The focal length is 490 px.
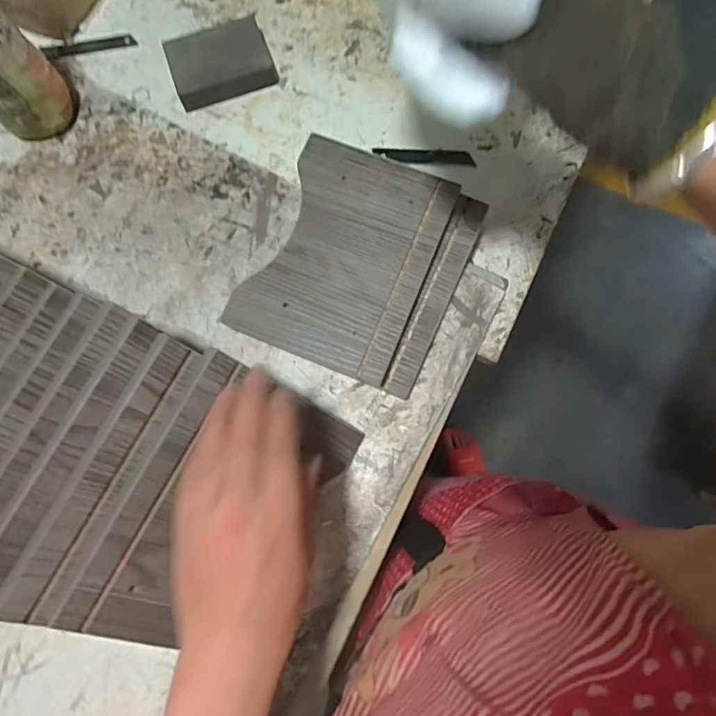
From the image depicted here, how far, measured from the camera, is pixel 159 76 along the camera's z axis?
1.730 ft

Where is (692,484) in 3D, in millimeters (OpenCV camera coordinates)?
(878, 331, 1290)

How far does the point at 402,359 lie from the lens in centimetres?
41.8

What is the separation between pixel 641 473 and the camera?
1.329 m

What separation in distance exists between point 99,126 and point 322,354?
1.090ft

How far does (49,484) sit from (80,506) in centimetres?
2.3

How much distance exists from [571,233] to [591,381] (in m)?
0.415

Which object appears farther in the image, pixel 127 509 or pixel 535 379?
pixel 535 379

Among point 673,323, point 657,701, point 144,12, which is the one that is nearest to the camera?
point 657,701

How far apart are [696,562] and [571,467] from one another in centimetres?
129.4

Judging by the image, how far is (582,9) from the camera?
0.205 meters

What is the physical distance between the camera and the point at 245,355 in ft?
1.430

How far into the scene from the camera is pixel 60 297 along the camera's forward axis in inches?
13.05

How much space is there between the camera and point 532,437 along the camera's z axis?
1319 millimetres

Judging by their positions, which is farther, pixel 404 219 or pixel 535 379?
pixel 535 379

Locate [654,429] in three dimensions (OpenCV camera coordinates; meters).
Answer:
(0.802, 0.193, 1.330)

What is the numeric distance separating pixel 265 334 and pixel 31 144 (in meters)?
0.320

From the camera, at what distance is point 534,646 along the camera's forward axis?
185 millimetres

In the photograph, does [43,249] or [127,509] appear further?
[43,249]

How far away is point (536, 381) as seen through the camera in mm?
1385

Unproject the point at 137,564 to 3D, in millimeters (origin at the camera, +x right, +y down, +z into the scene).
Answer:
(-143, 134, 319)

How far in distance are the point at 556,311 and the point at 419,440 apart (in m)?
1.088

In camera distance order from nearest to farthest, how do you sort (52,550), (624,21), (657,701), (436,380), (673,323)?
(657,701) < (624,21) < (52,550) < (436,380) < (673,323)
